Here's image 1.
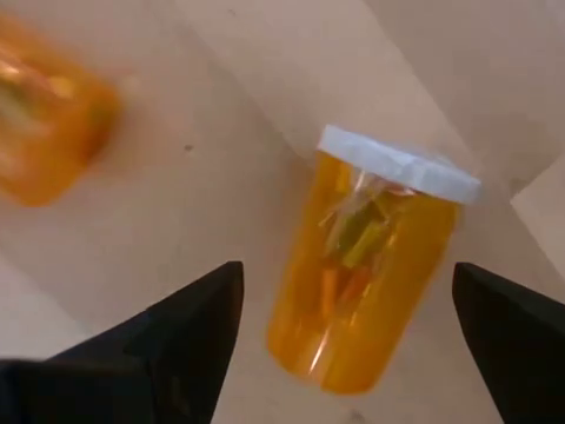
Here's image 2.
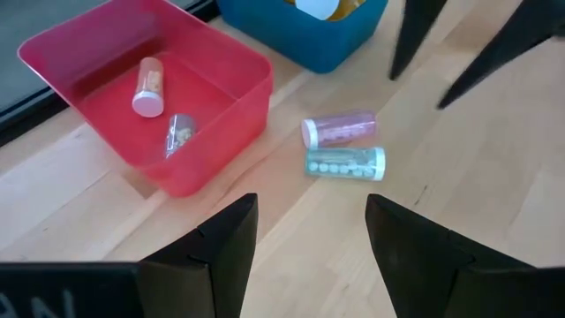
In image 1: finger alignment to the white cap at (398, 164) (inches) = right: 0.3, then up: 1.4
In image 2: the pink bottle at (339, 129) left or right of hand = right
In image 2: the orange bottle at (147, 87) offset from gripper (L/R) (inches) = left: 5.5
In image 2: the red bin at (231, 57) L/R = left
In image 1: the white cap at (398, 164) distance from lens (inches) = 3.5
